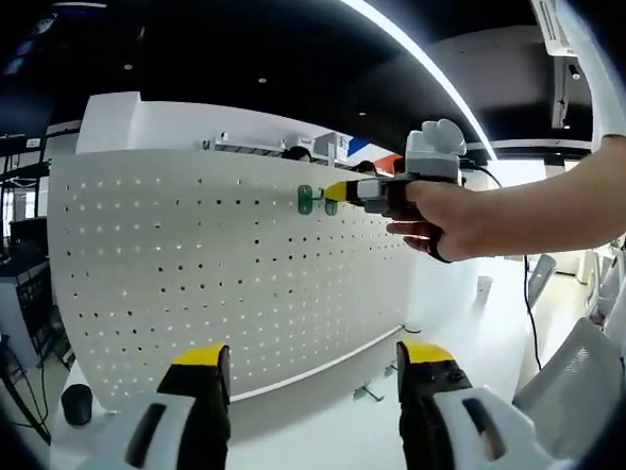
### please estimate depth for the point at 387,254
46.8 cm

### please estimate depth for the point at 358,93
261.2 cm

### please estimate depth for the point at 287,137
301.3 cm

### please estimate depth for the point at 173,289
22.8 cm

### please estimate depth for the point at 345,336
41.3 cm

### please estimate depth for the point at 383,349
44.5 cm

